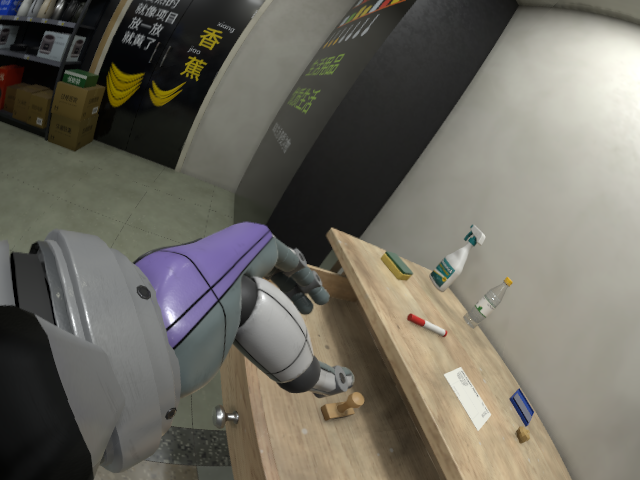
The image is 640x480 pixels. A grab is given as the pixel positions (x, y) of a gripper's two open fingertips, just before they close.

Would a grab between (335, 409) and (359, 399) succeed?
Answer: Yes

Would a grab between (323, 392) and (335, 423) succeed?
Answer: No

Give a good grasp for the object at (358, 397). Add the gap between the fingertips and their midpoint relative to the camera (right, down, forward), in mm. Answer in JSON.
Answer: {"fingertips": [[344, 393], [354, 416]], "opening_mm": 48, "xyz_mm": [53, 292, 373]}

